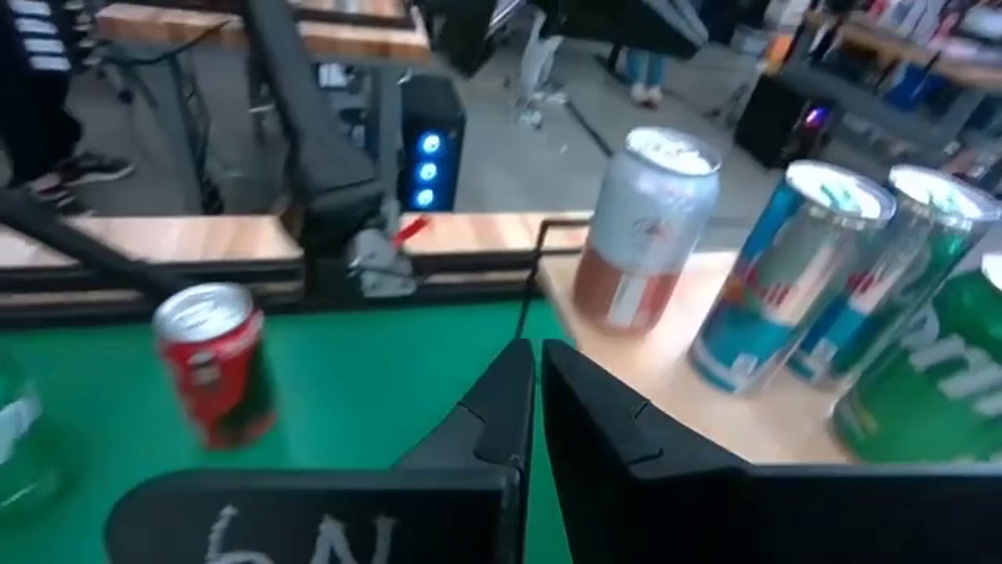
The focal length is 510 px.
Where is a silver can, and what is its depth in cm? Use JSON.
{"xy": [659, 182], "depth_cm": 28.3}
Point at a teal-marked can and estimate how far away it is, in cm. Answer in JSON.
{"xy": [947, 212], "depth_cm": 25.4}
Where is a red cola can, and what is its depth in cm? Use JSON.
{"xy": [207, 320], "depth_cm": 33.6}
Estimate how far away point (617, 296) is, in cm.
33.1
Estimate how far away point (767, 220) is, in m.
0.265
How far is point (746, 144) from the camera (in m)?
3.247
